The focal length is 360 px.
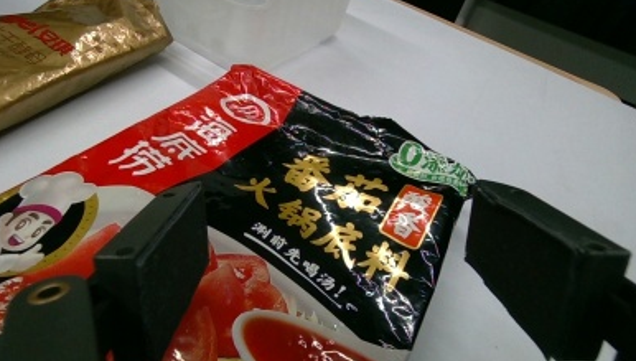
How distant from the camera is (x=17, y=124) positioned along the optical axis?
0.180 metres

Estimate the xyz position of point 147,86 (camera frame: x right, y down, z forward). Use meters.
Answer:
(-0.109, -0.060, 0.223)

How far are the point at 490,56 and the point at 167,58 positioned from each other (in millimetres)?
304

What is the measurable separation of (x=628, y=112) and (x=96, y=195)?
0.425 metres

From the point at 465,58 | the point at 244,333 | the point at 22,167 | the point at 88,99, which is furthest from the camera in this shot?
the point at 465,58

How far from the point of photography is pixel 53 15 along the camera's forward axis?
0.198 metres

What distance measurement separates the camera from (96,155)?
0.429ft

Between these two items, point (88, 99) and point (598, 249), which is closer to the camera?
point (598, 249)

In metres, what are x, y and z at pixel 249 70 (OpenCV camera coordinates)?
(-0.039, -0.062, 0.200)

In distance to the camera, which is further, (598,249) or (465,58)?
(465,58)

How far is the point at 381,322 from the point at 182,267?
7.1 centimetres

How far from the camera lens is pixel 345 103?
0.256 metres

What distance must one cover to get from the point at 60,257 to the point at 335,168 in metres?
0.110

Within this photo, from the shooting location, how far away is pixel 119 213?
112 mm

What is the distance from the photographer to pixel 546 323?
70 millimetres

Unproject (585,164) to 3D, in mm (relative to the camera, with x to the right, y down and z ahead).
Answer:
(193, -12, 264)

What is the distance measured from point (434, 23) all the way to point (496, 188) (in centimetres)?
36.6

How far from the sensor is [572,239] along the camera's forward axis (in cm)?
6.5

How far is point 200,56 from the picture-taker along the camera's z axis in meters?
0.258

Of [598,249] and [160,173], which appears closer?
[598,249]

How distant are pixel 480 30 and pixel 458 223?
5.427 ft

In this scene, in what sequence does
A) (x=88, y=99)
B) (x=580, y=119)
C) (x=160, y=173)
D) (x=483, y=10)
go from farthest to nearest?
(x=483, y=10)
(x=580, y=119)
(x=88, y=99)
(x=160, y=173)

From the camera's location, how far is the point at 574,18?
4.852 feet
